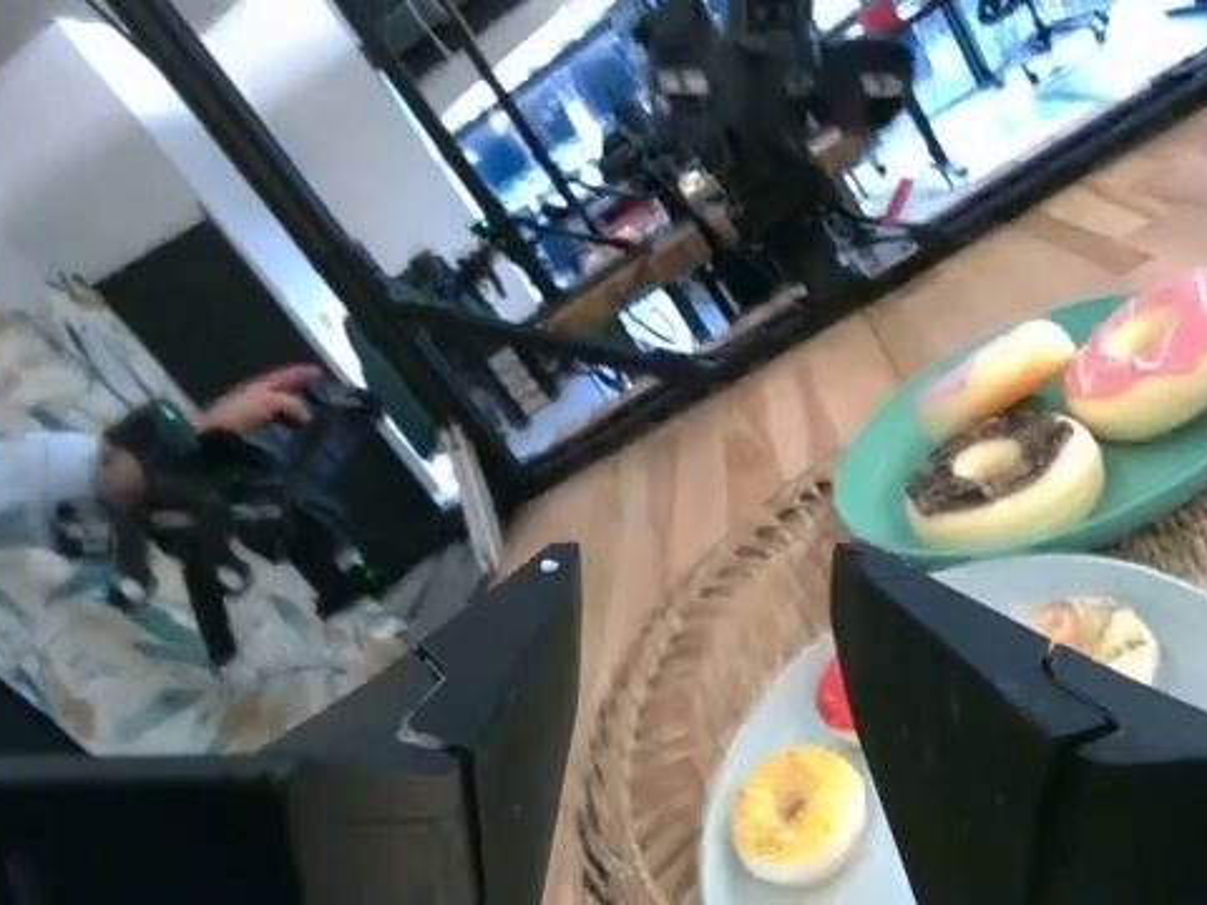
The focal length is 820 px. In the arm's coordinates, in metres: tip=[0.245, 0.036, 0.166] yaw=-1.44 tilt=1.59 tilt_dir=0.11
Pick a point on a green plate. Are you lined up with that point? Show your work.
Green plate: pixel (1165, 468)
Where the gripper would land if lowered straight down: below the image
Gap right in the image: about 0.124 m
Gap up in the image: about 0.208 m
Image right, in the arm's axes = (cos(yaw), sin(yaw)) = (cos(-1.44), sin(-1.44)) = (0.130, -0.991)
Image up, in the arm's axes = (-sin(yaw), cos(yaw)) = (0.991, 0.130)
Move = gap right * image right + gap up * image up = 0.124 * (0.130, -0.991) + 0.208 * (0.991, 0.130) = (0.222, -0.096) m
New position = tip + move = (0.245, 0.036) + (0.222, -0.096) = (0.467, -0.060) m
Length of the move = sqrt(0.222^2 + (-0.096)^2) = 0.242 m
Lined up (within 0.02 m)? 0.242 >= 0.02, so no
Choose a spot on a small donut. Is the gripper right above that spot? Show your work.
Small donut: pixel (1027, 355)
Where the gripper would land if lowered straight down: below the image
Gap right in the image: about 0.116 m
Gap up in the image: about 0.270 m
Image right, in the arm's axes = (cos(yaw), sin(yaw)) = (cos(-1.44), sin(-1.44)) = (0.130, -0.991)
Image up, in the arm's axes = (-sin(yaw), cos(yaw)) = (0.991, 0.130)
Move = gap right * image right + gap up * image up = 0.116 * (0.130, -0.991) + 0.270 * (0.991, 0.130) = (0.283, -0.080) m
New position = tip + move = (0.245, 0.036) + (0.283, -0.080) = (0.528, -0.044) m
Length of the move = sqrt(0.283^2 + (-0.080)^2) = 0.294 m
Lined up (within 0.02 m)? 0.294 >= 0.02, so no
